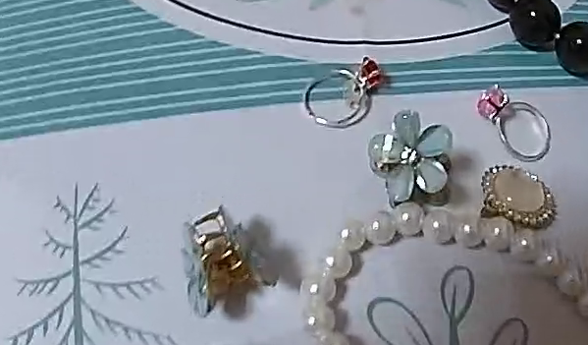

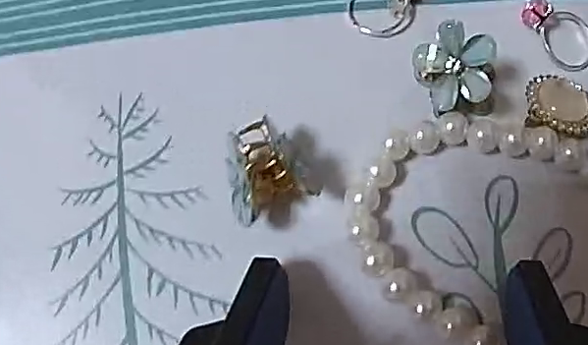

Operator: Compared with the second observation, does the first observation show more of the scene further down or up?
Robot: up
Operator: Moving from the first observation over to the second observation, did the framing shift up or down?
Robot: down
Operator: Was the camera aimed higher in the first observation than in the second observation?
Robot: yes
